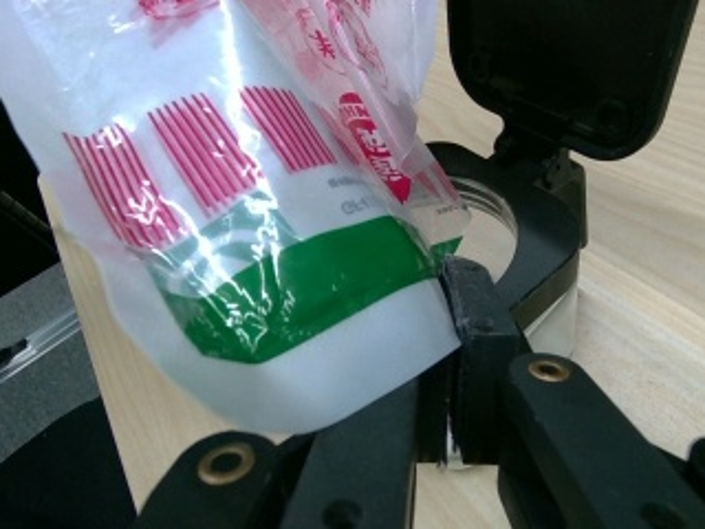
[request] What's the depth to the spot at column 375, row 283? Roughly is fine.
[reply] It's roughly 7 centimeters from the lens.
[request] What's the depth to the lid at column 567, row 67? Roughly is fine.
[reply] It's roughly 12 centimeters from the lens.
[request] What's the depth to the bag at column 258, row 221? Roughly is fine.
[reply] It's roughly 7 centimeters from the lens.
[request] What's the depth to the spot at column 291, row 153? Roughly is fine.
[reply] It's roughly 7 centimeters from the lens.
